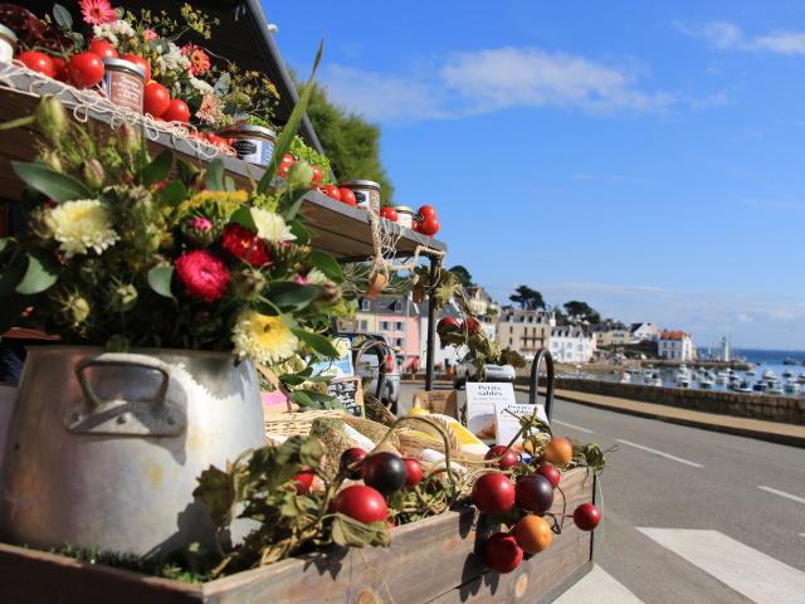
The small white sign card near column 487, row 408 and the jar with lid near column 123, row 83 are 931mm apart.
The point at column 181, row 394 and the artificial tomato near column 361, row 503 are 219mm apart.
The point at column 271, row 249 and the point at column 79, row 224 are 193mm apart.
In camera coordinates, the artificial tomato near column 361, row 503 has a depth of 1132mm.
From where the picture was taken, the point at column 271, row 249 is about 1131mm away.
